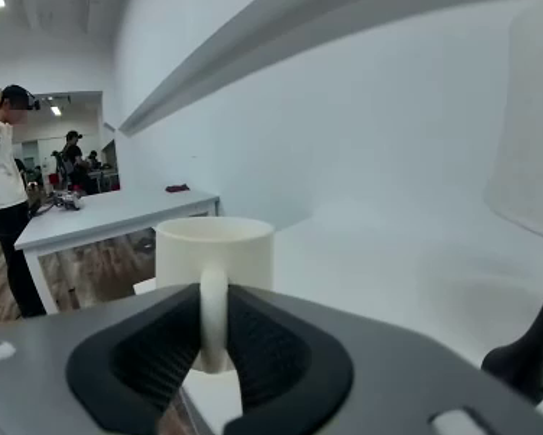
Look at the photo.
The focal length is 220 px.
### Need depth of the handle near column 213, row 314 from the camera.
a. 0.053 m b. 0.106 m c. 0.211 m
b.

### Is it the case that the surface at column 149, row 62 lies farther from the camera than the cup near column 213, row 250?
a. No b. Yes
b.

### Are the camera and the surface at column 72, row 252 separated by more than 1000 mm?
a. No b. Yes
b.

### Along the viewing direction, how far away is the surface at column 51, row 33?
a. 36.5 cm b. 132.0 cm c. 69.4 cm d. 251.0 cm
b.

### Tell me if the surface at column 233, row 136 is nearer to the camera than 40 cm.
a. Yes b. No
b.

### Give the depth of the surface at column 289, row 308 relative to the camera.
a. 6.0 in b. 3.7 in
b.

